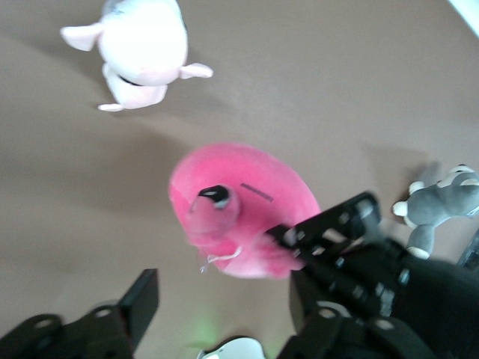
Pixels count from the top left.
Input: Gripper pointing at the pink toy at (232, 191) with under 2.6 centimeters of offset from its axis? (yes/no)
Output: no
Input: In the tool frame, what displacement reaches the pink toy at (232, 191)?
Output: right 0.2 centimeters, up 4.9 centimeters, forward 7.8 centimeters
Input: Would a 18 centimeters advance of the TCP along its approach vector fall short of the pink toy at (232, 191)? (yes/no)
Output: no
